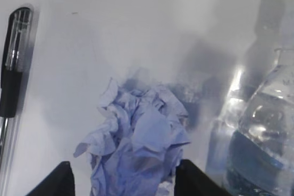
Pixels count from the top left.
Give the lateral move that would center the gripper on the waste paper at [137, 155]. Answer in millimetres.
right: 7 millimetres
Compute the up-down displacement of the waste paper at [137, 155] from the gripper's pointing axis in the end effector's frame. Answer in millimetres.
up: 4 millimetres
